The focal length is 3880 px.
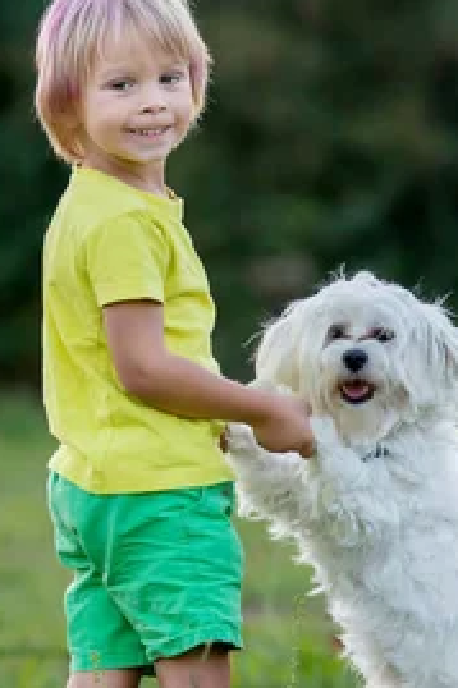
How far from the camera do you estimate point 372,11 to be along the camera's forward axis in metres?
44.9

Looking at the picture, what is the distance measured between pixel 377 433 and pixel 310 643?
544 cm

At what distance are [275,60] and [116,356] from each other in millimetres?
35506

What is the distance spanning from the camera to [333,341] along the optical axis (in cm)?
816

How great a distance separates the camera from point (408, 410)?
8262 millimetres

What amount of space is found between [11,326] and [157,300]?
38.6 meters

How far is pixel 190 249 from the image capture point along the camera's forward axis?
7752 mm

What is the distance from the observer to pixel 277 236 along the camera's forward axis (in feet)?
140

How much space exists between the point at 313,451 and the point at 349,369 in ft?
0.86

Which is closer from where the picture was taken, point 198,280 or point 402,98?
point 198,280

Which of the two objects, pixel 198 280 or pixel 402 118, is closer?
pixel 198 280

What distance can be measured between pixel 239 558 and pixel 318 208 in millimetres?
35839

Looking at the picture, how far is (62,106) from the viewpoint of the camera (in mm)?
7790

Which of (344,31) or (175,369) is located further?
(344,31)

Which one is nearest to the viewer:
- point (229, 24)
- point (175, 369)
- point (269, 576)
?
point (175, 369)

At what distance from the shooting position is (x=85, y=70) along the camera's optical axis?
769 cm

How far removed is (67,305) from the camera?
766 cm

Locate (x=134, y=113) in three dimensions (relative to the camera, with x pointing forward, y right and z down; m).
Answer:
(7.59, -0.19, -0.45)

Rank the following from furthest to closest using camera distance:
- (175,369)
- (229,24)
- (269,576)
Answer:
(229,24) > (269,576) > (175,369)

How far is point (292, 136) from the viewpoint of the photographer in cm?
4337

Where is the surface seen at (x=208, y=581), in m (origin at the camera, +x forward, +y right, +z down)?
(7.44, -0.04, 0.46)

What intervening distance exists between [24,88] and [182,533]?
38743 mm

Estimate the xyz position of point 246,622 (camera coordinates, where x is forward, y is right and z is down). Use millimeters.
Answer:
(15246, 70, 1093)
